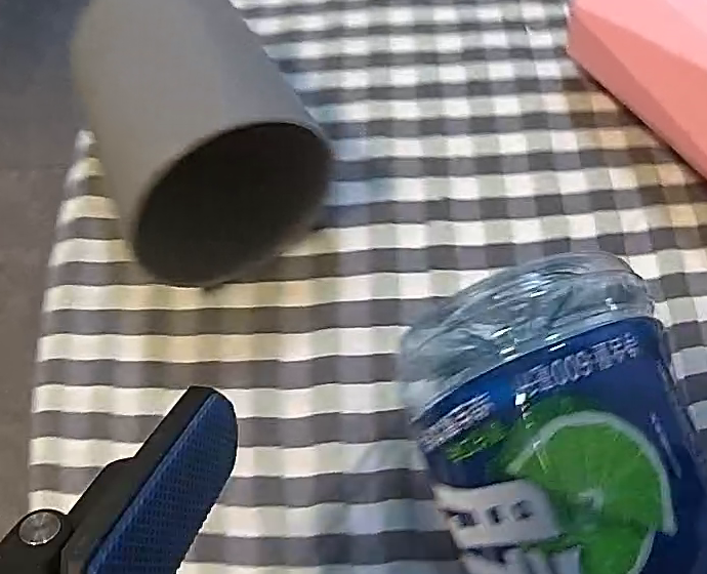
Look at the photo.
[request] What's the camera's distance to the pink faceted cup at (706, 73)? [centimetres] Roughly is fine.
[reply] 17
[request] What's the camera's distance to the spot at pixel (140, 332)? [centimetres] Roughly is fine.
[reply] 22
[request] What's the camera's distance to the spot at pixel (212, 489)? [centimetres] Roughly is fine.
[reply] 11
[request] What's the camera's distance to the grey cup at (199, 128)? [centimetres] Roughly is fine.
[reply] 16
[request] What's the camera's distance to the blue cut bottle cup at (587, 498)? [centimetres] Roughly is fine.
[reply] 12
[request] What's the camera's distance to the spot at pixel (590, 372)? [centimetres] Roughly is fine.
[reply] 12
